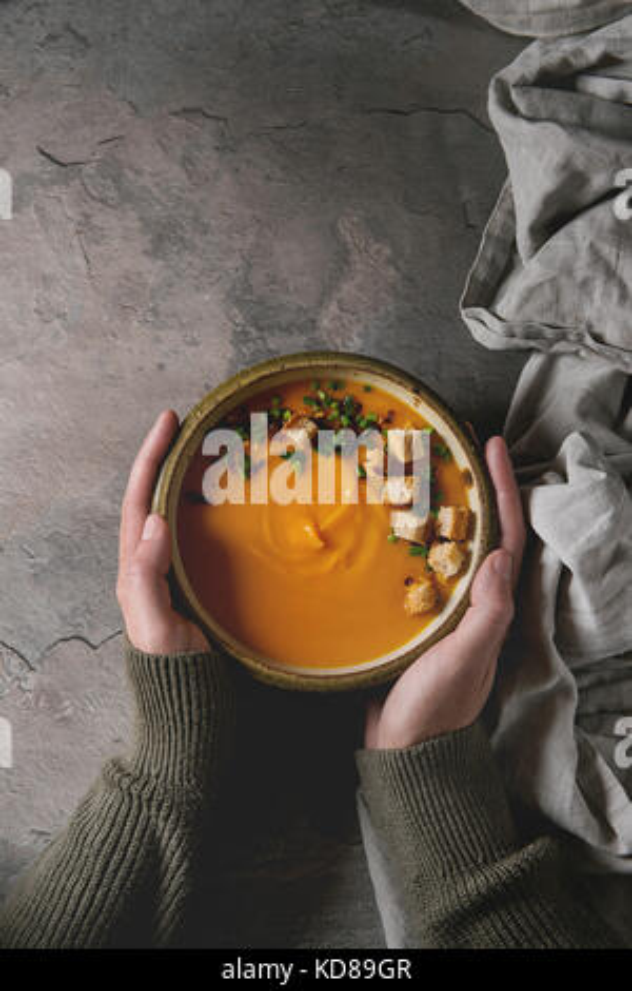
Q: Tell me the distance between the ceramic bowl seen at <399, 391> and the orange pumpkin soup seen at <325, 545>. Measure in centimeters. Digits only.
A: 8.5
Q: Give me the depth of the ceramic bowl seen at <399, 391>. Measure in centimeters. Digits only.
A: 62.9
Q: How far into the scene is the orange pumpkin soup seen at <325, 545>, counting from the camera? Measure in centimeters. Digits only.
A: 61.9
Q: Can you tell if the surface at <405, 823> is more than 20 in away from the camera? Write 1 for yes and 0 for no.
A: 1
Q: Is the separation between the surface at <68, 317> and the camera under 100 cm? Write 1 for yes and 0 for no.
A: 1
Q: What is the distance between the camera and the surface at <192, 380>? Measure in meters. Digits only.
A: 0.710
